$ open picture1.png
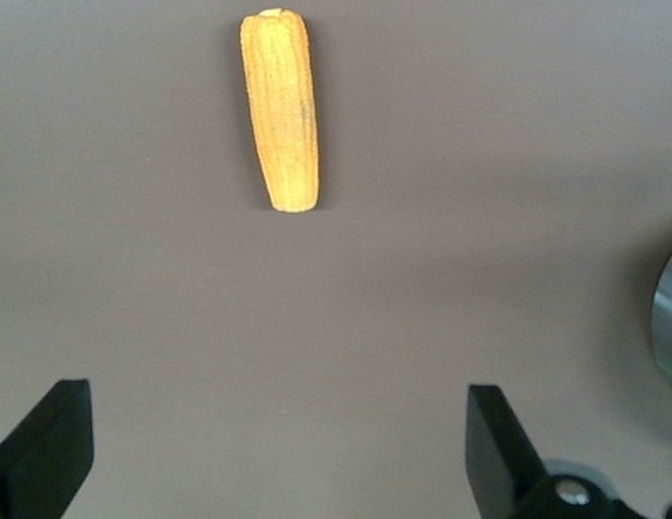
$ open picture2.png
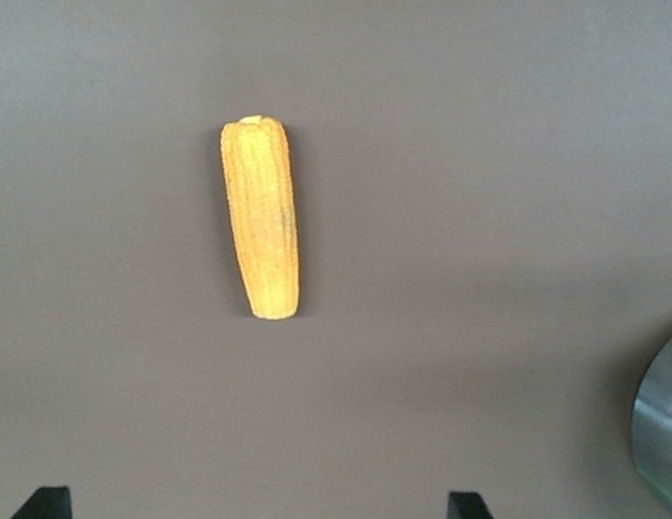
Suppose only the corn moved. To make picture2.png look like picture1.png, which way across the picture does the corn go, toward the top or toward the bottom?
toward the top
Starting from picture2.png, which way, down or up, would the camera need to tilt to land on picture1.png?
down
